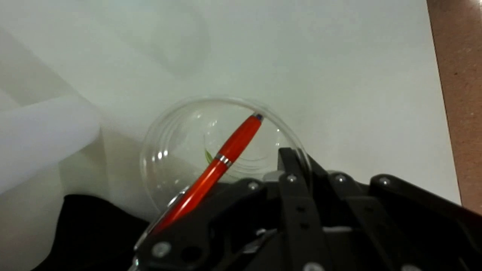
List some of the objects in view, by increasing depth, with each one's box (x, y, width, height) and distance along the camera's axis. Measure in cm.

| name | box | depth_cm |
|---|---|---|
| red pen | [152, 113, 112, 120] | 16.9 |
| white paper roll | [0, 96, 100, 97] | 20.5 |
| black cloth | [32, 195, 116, 76] | 28.5 |

